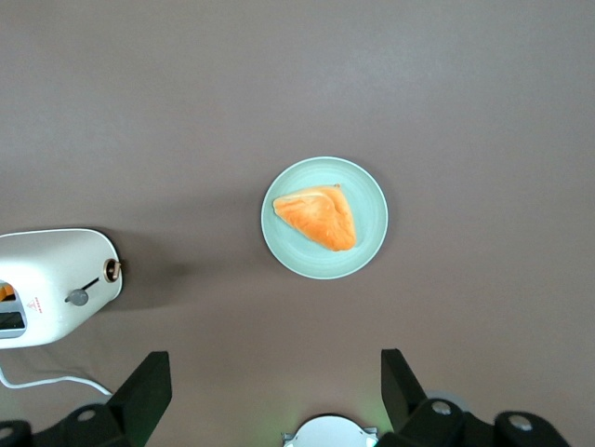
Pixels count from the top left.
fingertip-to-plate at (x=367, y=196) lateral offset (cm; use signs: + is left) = -11.2
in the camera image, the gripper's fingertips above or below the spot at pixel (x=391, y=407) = above
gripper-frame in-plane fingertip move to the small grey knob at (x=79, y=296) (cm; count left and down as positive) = (+29.4, +8.6)
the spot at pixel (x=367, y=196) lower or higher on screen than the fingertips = higher
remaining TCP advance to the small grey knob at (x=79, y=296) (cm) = 31.7
